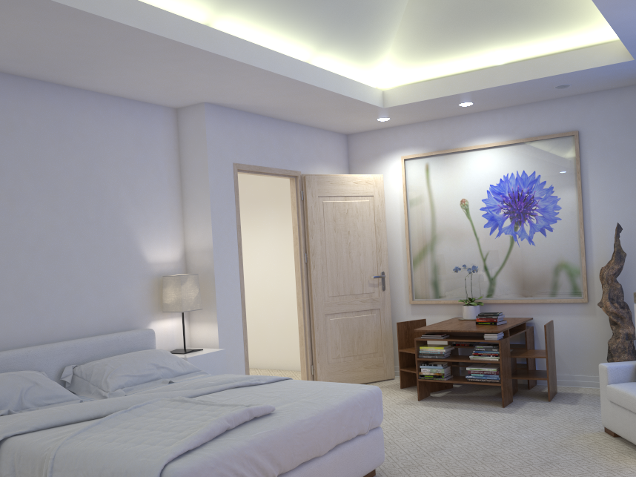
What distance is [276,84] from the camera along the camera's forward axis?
186 inches

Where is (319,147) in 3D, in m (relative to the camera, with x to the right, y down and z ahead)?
(0.02, -0.88, 6.43)

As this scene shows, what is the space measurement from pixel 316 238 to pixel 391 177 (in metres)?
1.07

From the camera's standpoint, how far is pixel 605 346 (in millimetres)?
5459

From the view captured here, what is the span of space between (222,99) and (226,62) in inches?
37.8

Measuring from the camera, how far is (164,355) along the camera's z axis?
4.42 meters

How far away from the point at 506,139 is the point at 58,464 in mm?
4604

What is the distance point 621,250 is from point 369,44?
260cm

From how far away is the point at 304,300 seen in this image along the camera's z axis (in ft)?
19.9

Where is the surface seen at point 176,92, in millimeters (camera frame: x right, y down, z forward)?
(-1017, -1051, 4794)

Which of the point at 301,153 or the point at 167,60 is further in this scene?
the point at 301,153

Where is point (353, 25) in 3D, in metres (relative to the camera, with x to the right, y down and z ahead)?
(0.27, -1.56, 4.87)

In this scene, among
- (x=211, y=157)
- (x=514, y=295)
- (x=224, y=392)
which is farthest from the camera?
(x=514, y=295)

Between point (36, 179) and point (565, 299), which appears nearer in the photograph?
point (36, 179)

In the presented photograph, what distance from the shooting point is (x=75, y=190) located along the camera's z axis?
4.48 meters

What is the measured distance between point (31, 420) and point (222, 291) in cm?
213

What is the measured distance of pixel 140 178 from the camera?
16.2 ft

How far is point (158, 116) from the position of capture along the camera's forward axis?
5.13m

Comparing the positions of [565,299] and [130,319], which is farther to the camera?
[565,299]

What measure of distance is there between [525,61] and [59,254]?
11.9 ft

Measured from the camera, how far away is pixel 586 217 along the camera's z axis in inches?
218

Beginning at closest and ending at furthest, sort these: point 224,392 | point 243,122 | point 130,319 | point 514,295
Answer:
point 224,392 < point 130,319 < point 243,122 < point 514,295

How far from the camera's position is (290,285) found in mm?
7299
